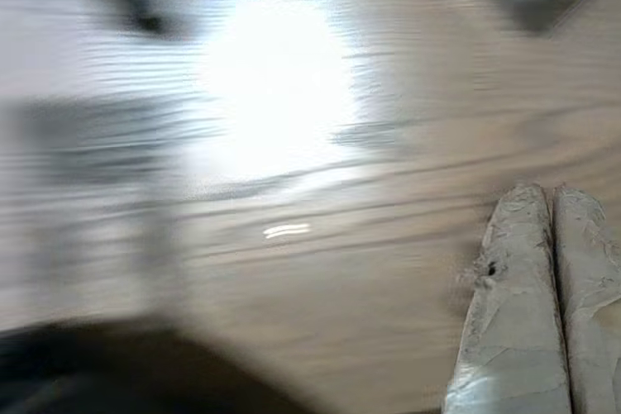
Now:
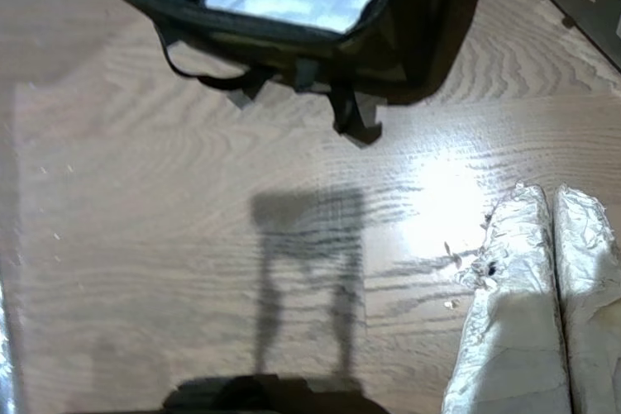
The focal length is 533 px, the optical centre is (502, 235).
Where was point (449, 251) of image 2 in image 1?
[286, 170]
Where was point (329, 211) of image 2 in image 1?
[126, 125]
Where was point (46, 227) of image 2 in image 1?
out of view
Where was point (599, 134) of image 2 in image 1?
[446, 38]
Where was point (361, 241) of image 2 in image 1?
[174, 160]
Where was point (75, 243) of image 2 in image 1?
out of view
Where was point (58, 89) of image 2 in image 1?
out of view
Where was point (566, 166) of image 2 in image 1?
[412, 74]
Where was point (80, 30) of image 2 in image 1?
out of view
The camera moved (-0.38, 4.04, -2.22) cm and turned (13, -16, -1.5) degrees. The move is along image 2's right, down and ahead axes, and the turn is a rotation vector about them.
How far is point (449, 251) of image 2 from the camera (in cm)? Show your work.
Same point in image 1: (286, 170)
Lens distortion: small
With the camera's turn undone = (286, 170) rotated by (-13, 16, 1.5) degrees = (446, 289)
Shift in y = 289 - 251 = 38 px
Pixels from centre = 289 - 235 = 54 px
Depth = (focal length * move down - pixels from centre * move ahead) / shift = (533 * 4.04 - 54 * (-2.22)) / 38 = (2153.32 - (-119.88)) / 38 = 2273.2 / 38 = 59.8 cm
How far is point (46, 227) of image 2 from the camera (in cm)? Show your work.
Same point in image 1: out of view, so can't triangulate
Estimated depth ~ 63.8 cm
